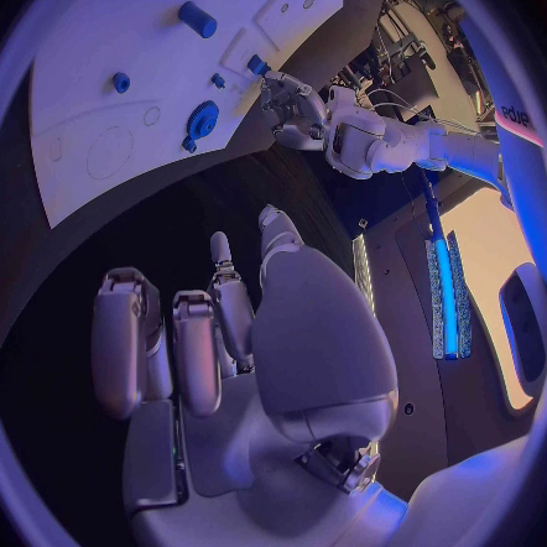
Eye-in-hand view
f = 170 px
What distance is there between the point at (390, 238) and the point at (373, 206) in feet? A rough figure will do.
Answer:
2
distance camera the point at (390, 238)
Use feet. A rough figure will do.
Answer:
8
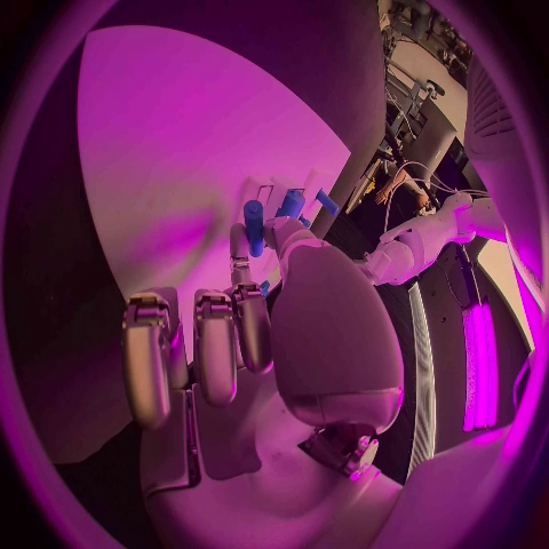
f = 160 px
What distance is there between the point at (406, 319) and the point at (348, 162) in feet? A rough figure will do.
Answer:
9
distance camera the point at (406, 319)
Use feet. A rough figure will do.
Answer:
6
